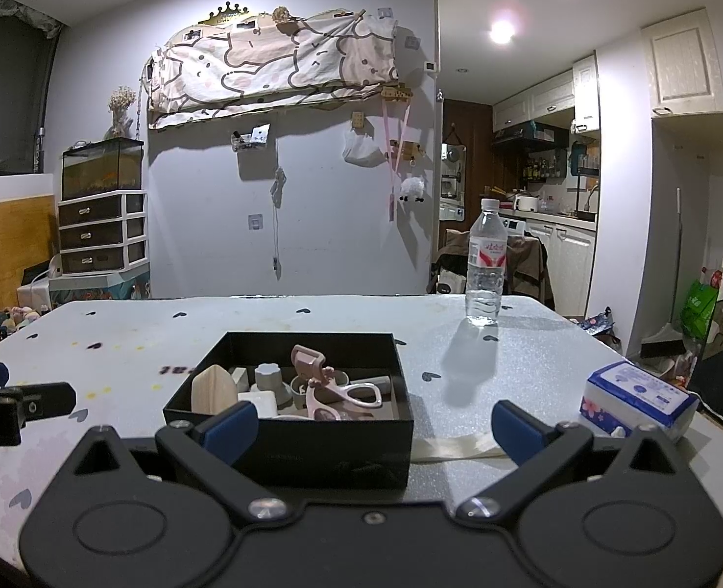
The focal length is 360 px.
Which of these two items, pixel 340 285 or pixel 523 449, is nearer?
pixel 523 449

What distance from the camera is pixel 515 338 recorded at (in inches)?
22.34

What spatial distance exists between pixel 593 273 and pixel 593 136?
0.86 meters

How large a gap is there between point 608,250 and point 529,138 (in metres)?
1.42

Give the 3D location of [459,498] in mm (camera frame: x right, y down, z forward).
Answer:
(76, 161, 248)

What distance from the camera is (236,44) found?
1.08 m

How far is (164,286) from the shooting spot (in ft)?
4.34

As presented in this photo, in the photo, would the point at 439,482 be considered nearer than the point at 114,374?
Yes

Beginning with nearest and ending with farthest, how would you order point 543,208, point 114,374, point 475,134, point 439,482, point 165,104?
1. point 439,482
2. point 114,374
3. point 165,104
4. point 543,208
5. point 475,134

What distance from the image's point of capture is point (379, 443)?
0.809ft

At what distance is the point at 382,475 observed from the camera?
255 mm

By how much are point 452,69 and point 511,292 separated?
1.98m

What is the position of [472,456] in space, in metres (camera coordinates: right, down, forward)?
(0.099, 0.145, 0.293)

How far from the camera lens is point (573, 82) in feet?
5.67

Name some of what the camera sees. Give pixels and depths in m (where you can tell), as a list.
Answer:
- clear water bottle (486,263)
- curler (331,385): 0.351 m
- beige strip (458,448): 0.305 m

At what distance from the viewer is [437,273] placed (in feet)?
4.43

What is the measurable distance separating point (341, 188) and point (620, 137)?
57.85 inches

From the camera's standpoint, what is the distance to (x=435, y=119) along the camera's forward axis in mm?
1214
